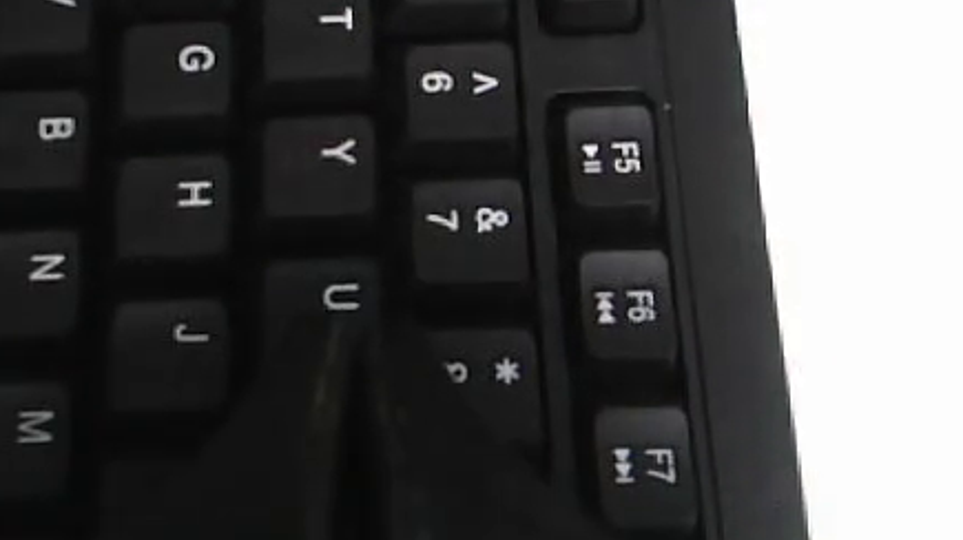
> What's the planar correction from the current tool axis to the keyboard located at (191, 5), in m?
It's 0.021 m left and 0.039 m up in the gripper's frame.
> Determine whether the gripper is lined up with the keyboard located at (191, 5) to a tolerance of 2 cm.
No
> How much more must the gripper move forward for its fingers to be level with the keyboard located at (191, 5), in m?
That'd be 0.047 m.
